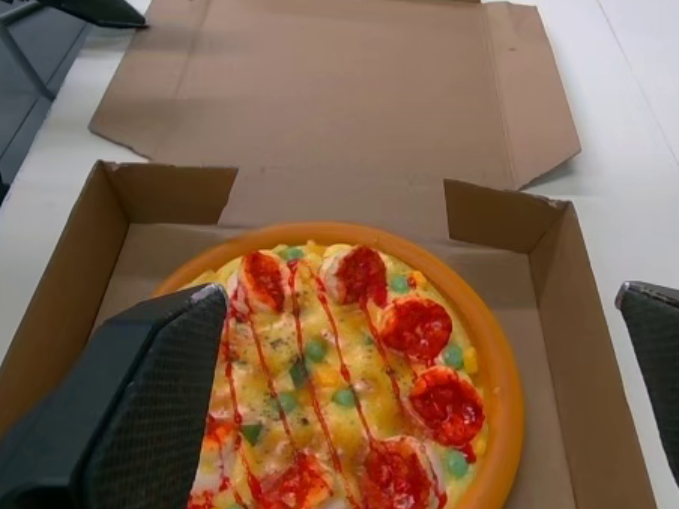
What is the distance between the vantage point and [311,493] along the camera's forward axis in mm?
206

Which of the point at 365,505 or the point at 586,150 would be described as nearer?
the point at 365,505

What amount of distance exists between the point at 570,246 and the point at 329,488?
6.14 inches

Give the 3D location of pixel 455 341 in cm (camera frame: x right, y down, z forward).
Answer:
(5.2, 3.9, 25.8)

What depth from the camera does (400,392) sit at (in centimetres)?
24.1

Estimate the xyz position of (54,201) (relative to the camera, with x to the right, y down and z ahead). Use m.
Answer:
(-0.152, -0.028, 0.326)

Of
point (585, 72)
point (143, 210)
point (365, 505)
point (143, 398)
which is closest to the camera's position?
point (143, 398)

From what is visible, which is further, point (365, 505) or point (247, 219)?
point (247, 219)

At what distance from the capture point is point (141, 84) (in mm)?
380

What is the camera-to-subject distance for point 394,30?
44.1cm

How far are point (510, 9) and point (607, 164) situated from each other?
0.571 ft

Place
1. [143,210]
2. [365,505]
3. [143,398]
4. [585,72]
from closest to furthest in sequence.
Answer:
[143,398], [365,505], [143,210], [585,72]

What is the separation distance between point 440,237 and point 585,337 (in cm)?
9.8

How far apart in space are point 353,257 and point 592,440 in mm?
126

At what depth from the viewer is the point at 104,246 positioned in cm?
28.7

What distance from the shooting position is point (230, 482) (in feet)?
0.72

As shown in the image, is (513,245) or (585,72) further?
(585,72)

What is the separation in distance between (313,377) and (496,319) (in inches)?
3.98

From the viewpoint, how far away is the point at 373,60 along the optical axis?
1.373 feet

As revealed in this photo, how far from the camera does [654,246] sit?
324mm

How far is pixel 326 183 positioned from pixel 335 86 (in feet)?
0.30

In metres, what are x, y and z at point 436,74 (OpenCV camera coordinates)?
(0.069, -0.127, 0.411)

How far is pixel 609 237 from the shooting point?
0.33 meters
